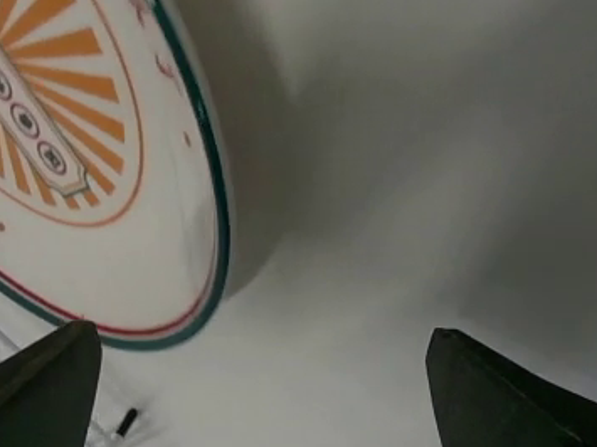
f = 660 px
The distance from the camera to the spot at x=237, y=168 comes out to 6.7 inches.
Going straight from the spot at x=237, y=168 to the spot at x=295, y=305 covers 1.8 inches.
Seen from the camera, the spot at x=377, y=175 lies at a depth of 5.7 inches.
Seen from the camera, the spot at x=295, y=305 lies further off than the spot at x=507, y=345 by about 1.4 inches.
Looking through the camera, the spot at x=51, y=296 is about 9.8 inches away.
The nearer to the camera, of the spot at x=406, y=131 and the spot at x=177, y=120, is the spot at x=406, y=131.
